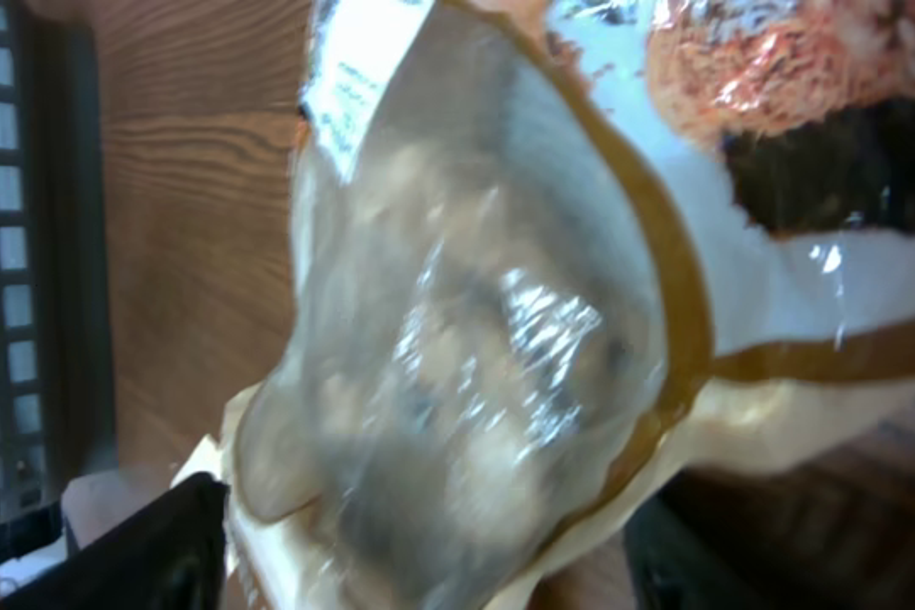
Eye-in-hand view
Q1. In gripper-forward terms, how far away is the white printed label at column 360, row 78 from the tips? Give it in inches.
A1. Roughly 1.3 inches ahead of the tips.

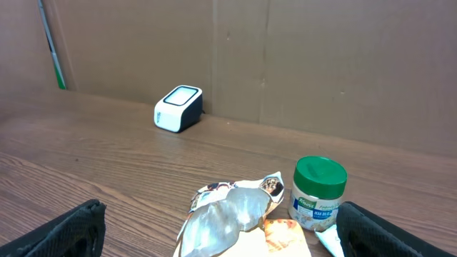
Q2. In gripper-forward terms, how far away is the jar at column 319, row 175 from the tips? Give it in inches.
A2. Roughly 6.8 inches ahead of the tips.

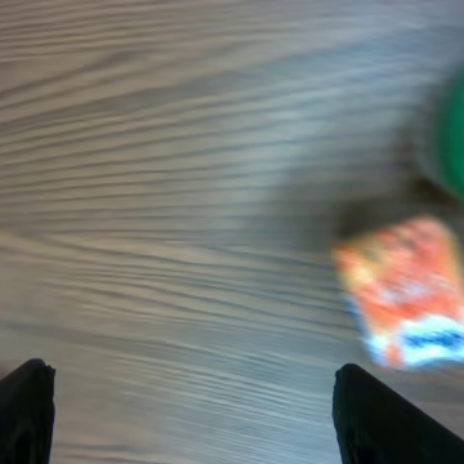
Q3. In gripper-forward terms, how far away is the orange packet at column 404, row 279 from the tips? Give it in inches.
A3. Roughly 4.2 inches ahead of the tips.

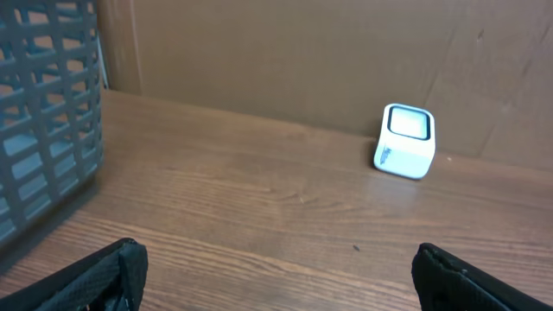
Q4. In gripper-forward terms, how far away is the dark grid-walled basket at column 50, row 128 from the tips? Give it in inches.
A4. Roughly 6.6 inches ahead of the tips.

